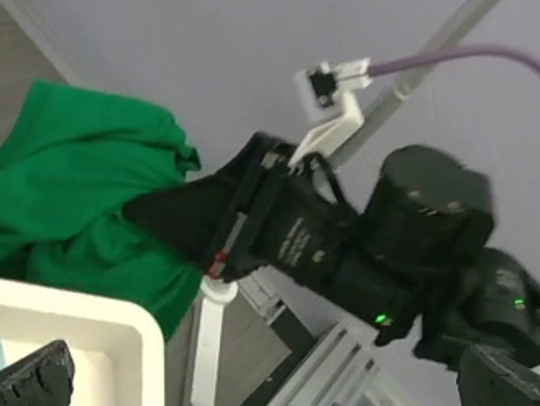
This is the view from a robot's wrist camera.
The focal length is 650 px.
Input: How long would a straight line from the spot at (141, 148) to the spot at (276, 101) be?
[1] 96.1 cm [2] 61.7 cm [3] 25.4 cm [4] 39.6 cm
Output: [4] 39.6 cm
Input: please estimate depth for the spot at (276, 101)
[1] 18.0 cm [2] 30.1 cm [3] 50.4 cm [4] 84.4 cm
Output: [4] 84.4 cm
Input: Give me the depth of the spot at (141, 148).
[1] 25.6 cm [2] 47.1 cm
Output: [2] 47.1 cm
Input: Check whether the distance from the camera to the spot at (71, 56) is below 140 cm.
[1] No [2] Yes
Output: [2] Yes
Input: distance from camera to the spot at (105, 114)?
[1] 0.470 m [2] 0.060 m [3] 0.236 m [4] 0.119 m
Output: [1] 0.470 m
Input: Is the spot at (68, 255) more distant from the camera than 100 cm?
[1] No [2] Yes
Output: [1] No
